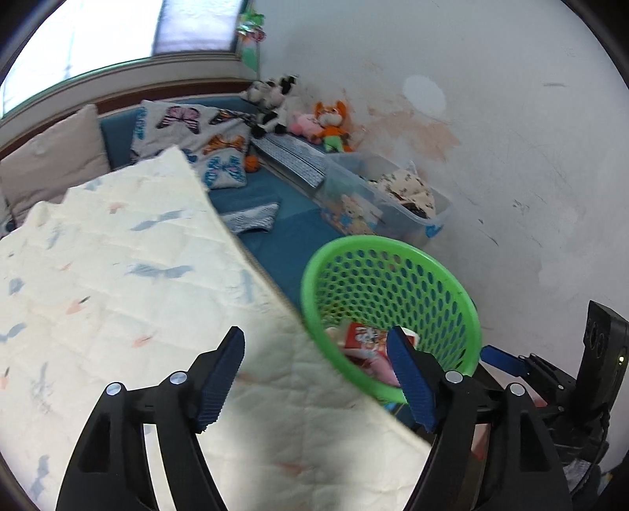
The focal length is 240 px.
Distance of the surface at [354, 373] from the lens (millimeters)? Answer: approximately 215 mm
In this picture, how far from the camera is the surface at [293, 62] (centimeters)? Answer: approximately 100.1 cm
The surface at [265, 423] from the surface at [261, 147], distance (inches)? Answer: approximately 48.1 in
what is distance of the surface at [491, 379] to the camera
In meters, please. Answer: approximately 0.843 m
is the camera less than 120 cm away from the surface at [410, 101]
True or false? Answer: true
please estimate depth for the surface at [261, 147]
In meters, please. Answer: approximately 1.110 m
